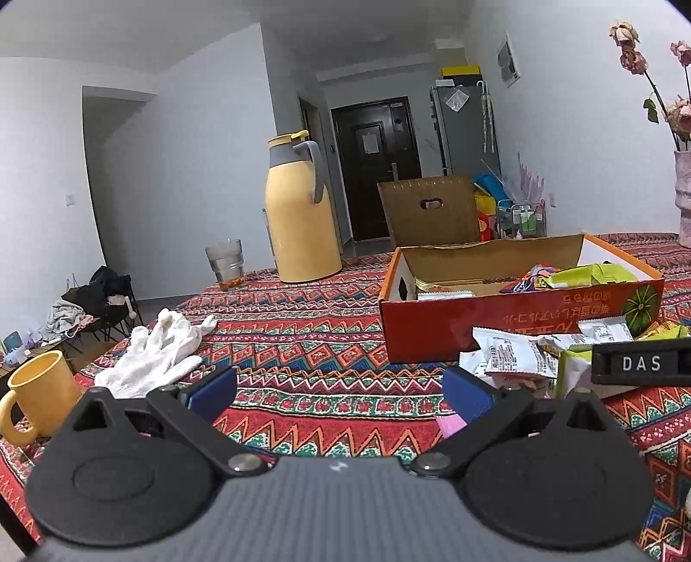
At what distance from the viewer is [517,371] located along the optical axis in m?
0.208

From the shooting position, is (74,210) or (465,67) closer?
(74,210)

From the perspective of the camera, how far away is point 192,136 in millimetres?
2740

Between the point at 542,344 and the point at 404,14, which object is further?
the point at 404,14

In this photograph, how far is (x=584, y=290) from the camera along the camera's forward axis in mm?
240

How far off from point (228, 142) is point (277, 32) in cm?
141.0

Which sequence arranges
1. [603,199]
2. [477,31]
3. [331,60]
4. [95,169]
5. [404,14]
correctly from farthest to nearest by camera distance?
[331,60]
[95,169]
[404,14]
[477,31]
[603,199]

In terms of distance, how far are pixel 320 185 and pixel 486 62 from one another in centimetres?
283.5

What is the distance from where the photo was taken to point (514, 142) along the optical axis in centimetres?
213.1

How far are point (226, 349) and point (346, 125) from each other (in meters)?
4.877

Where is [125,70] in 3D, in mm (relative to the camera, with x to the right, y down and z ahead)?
(-2211, -2240, 2172)

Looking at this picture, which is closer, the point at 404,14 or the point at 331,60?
the point at 404,14

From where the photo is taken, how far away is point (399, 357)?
1.043 feet

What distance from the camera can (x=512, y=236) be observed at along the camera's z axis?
195.1 cm

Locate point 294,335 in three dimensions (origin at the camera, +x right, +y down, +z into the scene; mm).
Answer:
(-62, 63, 428)

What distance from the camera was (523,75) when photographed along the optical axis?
5.078 ft

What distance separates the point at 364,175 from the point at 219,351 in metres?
4.742

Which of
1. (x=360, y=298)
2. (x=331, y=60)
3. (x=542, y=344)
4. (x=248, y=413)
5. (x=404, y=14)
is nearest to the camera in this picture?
(x=542, y=344)

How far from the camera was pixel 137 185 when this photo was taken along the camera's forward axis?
3025 mm

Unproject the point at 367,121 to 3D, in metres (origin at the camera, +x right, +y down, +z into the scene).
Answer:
(0.409, -2.544, 4.452)

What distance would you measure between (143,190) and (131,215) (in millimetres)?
364

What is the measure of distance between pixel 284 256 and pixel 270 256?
2.432 meters

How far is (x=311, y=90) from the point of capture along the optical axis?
3712 millimetres
